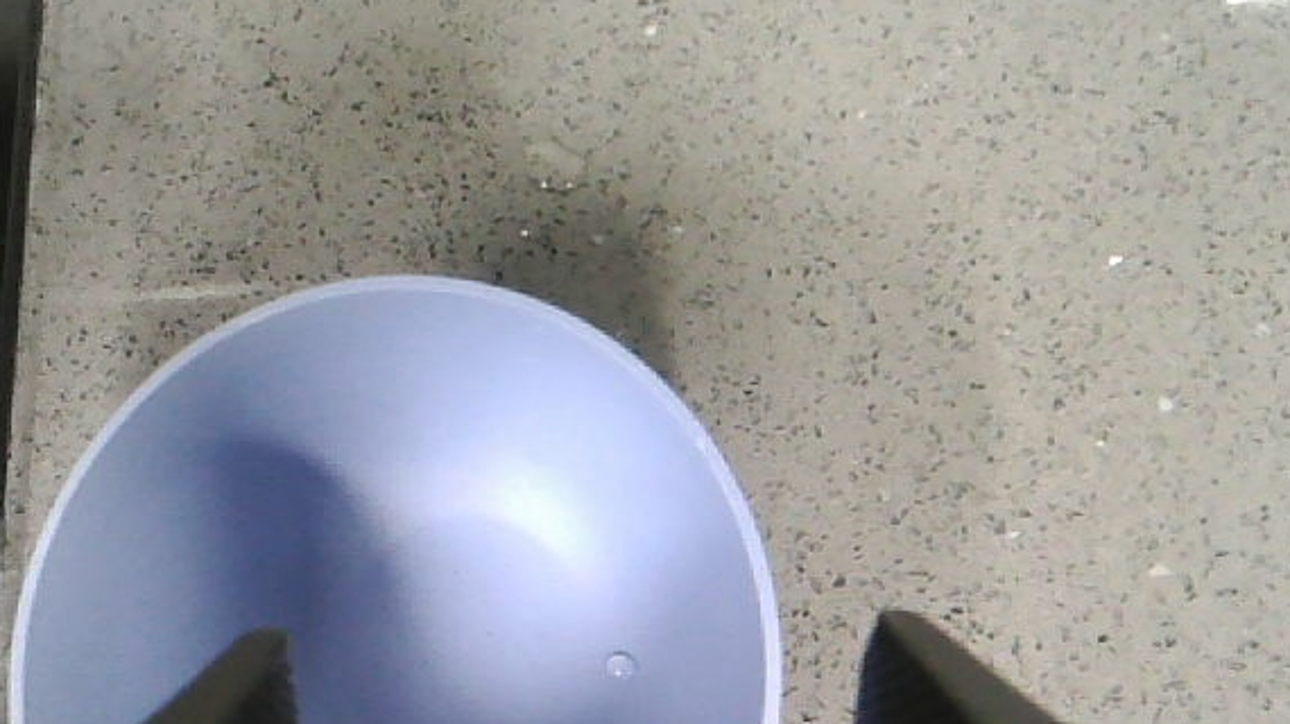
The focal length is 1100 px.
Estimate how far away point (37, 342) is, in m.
0.31
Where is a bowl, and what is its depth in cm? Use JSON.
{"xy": [428, 476], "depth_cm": 27.6}
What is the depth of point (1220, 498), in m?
0.27
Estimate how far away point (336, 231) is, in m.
0.31
